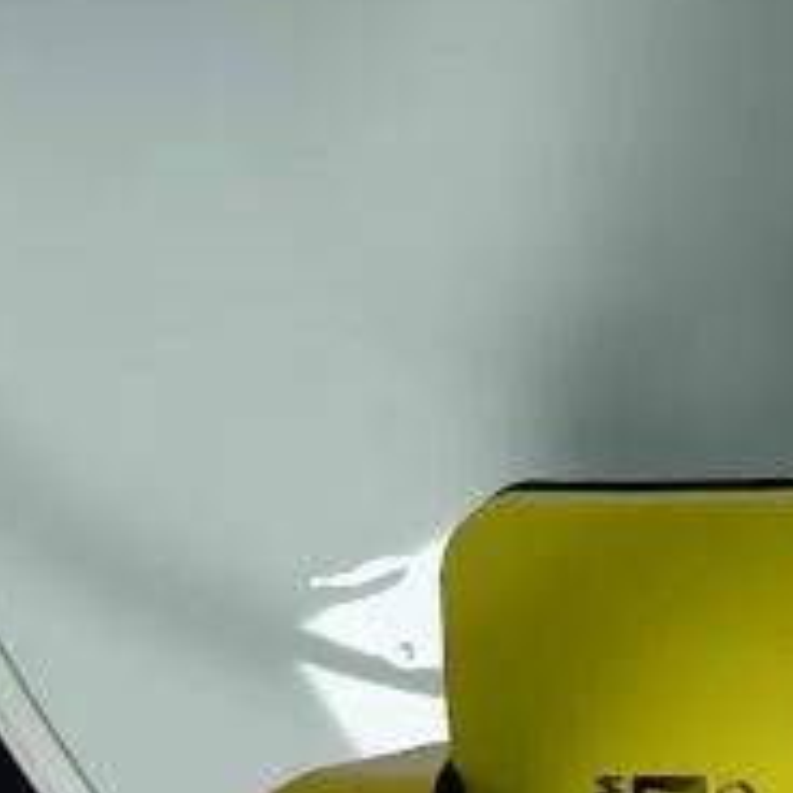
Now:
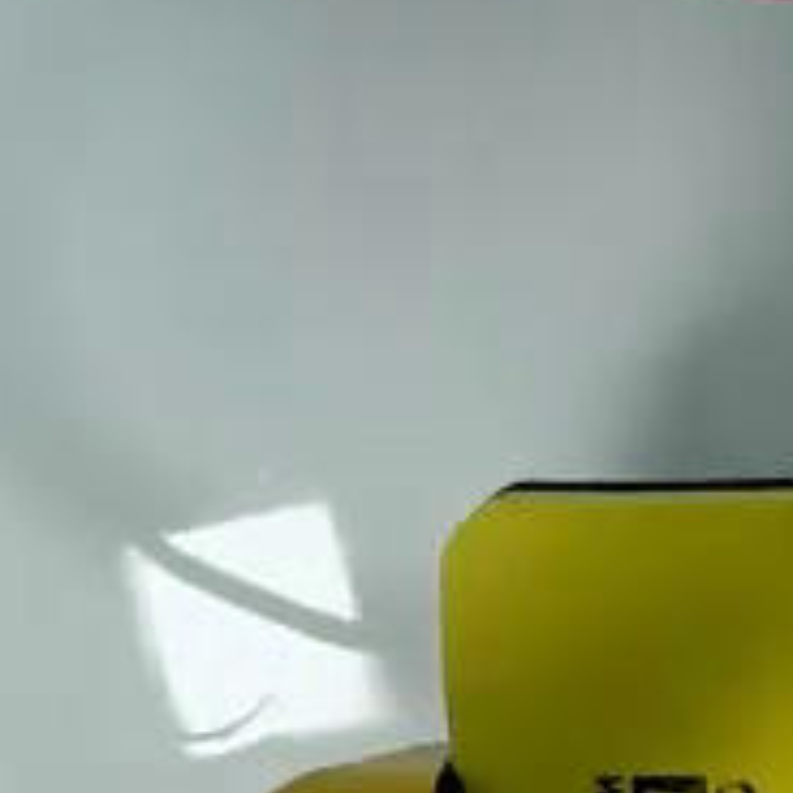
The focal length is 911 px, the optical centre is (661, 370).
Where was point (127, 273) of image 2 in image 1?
out of view
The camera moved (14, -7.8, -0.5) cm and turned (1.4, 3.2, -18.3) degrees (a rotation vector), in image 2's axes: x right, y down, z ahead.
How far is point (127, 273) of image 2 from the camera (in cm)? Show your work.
In image 1: out of view, so can't triangulate
Depth by eye ≈ 17.1 cm
